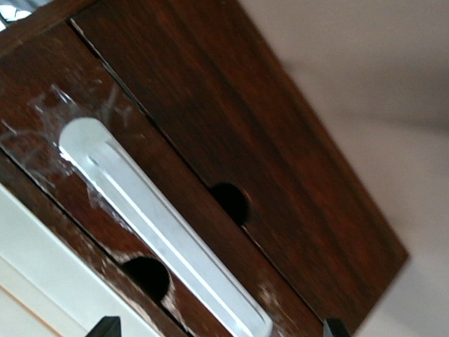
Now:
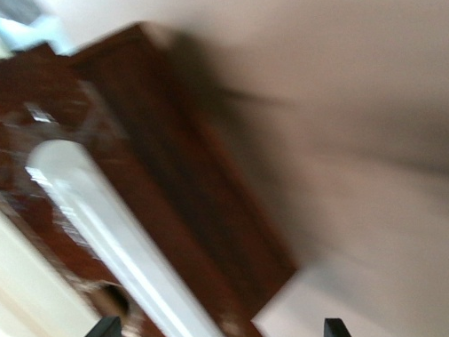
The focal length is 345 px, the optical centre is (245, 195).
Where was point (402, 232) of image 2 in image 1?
out of view
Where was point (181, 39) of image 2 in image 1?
out of view
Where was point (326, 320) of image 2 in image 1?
on the gripper
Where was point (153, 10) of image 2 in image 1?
out of view
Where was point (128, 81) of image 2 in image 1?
[186, 18]
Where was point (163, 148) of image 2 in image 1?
[238, 109]
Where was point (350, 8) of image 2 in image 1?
out of view
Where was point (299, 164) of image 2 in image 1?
out of view
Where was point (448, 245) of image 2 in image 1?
out of view
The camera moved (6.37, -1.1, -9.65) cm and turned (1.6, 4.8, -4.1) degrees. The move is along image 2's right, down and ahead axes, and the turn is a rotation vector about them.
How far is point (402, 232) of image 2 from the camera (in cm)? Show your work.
In image 1: out of view, so can't triangulate
Estimated depth ~ 27.1 cm
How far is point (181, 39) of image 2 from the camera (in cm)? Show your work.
In image 1: out of view, so can't triangulate
Estimated depth ~ 32.5 cm
